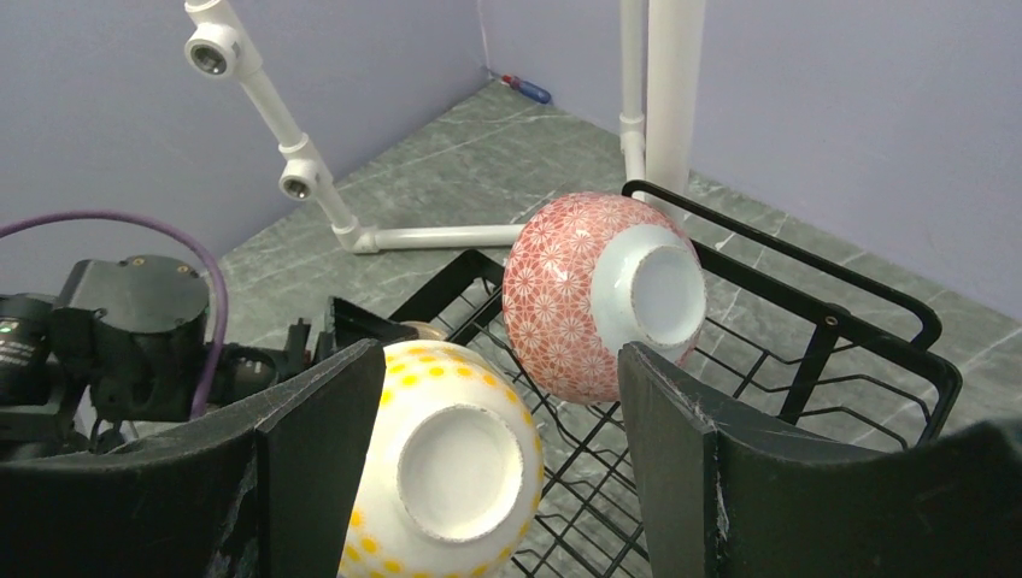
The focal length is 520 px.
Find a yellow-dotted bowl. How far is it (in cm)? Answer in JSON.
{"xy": [452, 475], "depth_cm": 20.7}
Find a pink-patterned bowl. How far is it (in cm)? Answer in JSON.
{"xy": [605, 285], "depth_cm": 23.4}
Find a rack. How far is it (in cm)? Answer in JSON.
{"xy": [583, 541], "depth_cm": 43.8}
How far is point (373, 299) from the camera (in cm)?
64.0
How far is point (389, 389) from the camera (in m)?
0.220
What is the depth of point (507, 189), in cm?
72.6
